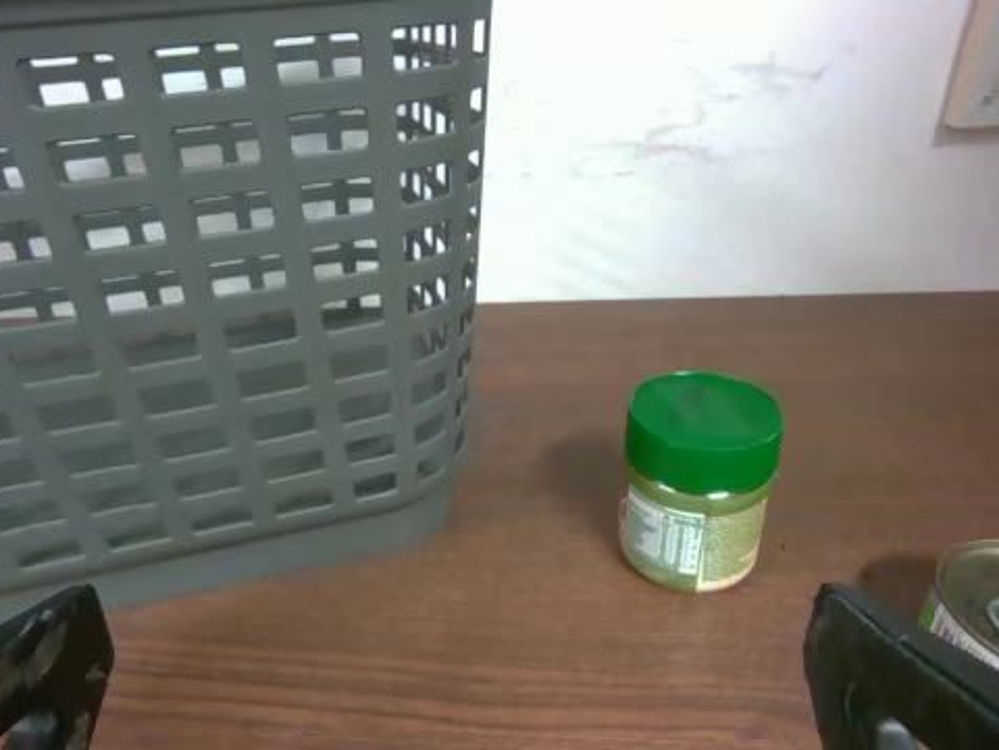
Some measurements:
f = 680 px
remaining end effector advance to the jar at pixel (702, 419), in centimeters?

18.8

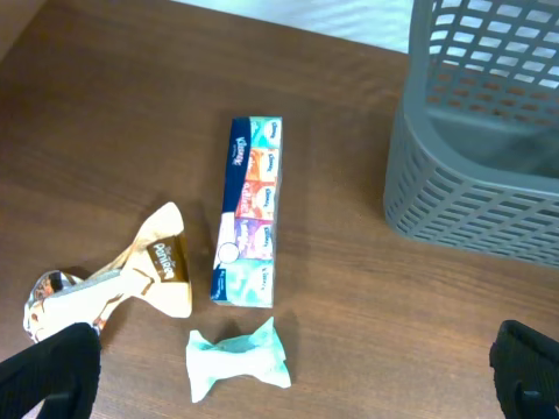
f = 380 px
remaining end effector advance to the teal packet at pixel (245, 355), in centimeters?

24.4

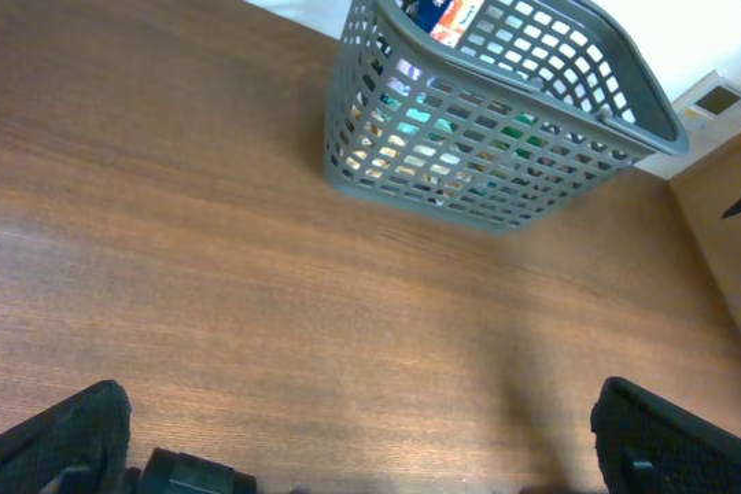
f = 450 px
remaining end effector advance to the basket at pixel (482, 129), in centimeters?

42.8

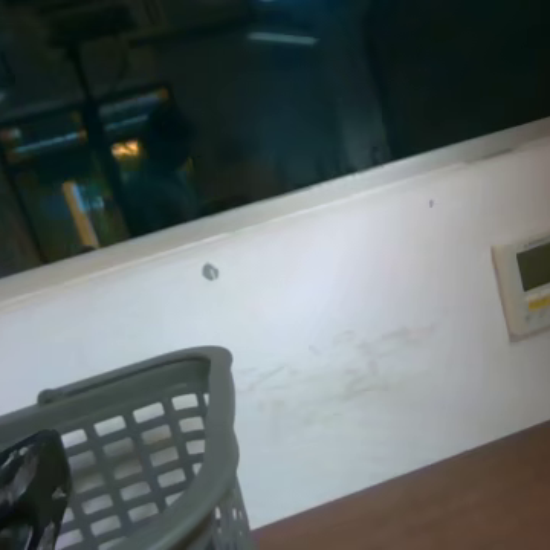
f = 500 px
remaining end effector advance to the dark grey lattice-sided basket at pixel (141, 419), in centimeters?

29.3

